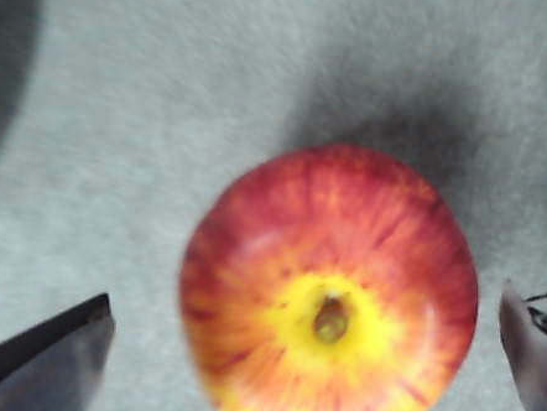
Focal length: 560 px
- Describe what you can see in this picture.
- A red and yellow apple, possibly an artificial one, sits on a plain grey surface and is seen from above. The tips of a gripper's fingers show at the lower left and right edges, and there is a dark shape in the upper left corner. The picture is a little blurry.
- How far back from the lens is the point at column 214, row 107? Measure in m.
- Approximately 0.185 m
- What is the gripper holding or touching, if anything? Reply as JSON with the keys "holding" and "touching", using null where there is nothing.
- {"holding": null, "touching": null}
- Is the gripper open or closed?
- The gripper is open, with its fingers spread apart.
